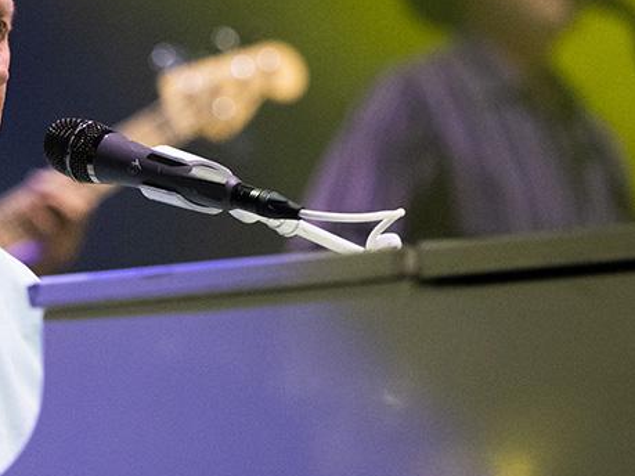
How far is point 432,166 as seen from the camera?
30.7 ft

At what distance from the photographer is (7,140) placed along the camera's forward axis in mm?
9487

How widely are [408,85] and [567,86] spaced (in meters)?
0.42

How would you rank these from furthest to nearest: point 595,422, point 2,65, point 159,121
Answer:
point 159,121 > point 2,65 > point 595,422

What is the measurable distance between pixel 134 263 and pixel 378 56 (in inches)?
40.2

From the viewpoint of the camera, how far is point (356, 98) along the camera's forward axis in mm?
9678

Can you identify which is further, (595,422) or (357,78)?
(357,78)

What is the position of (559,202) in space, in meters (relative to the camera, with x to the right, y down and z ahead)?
(0.62, -0.09, 9.23)

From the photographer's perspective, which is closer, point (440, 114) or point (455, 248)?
point (455, 248)

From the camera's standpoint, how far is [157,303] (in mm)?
2357

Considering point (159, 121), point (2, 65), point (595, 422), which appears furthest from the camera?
point (159, 121)

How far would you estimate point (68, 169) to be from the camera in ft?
10.4

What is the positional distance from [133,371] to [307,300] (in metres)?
0.17

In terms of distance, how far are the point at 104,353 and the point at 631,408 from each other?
0.47 m

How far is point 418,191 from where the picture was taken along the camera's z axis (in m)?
9.36

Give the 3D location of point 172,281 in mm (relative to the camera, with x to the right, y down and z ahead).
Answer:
(-94, 28, 2330)

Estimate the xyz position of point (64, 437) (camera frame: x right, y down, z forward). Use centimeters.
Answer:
(-17, 13, 239)

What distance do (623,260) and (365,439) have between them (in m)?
0.22

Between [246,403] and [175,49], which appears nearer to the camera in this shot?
[246,403]

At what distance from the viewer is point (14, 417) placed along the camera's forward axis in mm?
3573

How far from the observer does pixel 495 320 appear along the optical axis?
2.13 metres

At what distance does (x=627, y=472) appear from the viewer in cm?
203

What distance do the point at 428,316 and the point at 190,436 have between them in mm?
212
